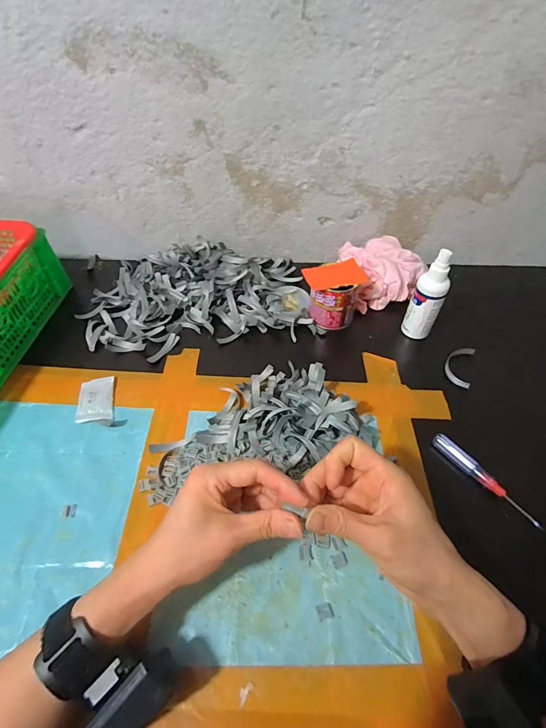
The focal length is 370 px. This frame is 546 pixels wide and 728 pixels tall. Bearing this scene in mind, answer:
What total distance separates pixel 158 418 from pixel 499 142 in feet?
1.906

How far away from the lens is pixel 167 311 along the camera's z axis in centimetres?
54.5

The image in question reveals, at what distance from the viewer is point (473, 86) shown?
455 mm

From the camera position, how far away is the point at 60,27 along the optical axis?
1.384 feet

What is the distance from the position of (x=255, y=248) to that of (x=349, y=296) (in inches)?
8.56

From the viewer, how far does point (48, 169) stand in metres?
0.548

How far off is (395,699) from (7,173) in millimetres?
778

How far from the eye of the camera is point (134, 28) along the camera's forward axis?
423 mm

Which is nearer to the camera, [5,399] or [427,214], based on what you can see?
[5,399]

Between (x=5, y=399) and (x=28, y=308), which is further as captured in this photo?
(x=28, y=308)

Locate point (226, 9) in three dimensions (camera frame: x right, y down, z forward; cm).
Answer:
(-5.1, -39.2, 40.8)

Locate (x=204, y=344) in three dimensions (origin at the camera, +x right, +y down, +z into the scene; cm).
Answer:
(-9.6, -2.8, 51.7)

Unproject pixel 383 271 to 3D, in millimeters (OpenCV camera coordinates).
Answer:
(162, -135, 541)

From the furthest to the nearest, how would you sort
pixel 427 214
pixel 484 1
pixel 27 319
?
pixel 427 214
pixel 27 319
pixel 484 1

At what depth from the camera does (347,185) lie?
54.9cm

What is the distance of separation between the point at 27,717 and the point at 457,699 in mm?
264

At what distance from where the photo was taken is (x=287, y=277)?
614 mm

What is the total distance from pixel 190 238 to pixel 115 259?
0.149 m

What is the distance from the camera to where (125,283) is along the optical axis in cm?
56.6

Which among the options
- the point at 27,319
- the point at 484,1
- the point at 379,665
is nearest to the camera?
the point at 379,665

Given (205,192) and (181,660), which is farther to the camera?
(205,192)

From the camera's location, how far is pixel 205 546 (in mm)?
258

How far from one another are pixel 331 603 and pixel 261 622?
0.202 feet
